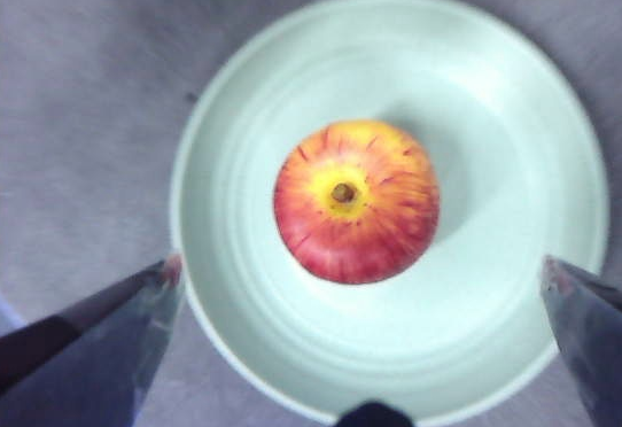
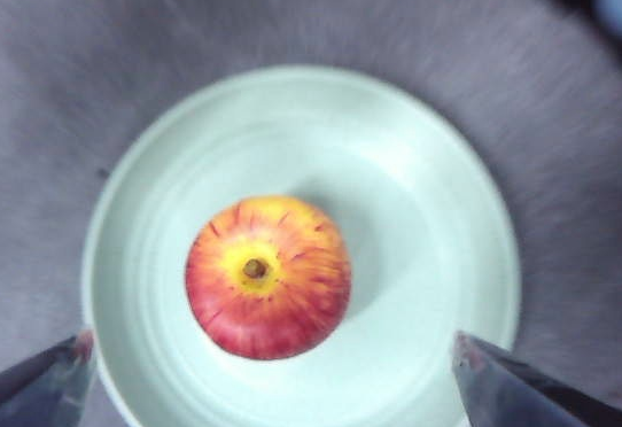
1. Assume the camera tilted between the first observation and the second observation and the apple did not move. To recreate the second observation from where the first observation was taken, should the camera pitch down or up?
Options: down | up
up
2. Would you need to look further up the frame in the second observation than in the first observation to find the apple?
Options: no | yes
no
